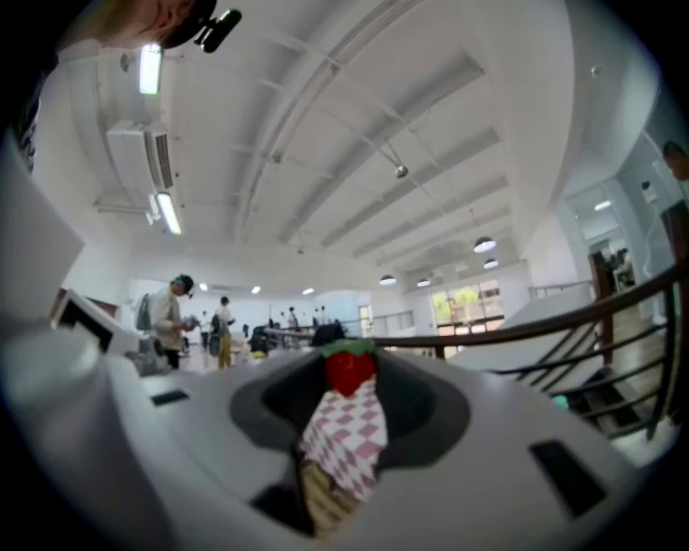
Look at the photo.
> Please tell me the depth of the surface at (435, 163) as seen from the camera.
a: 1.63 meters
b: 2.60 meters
b
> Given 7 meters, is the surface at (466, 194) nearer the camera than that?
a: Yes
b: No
a
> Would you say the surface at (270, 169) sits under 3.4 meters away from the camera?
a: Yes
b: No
a
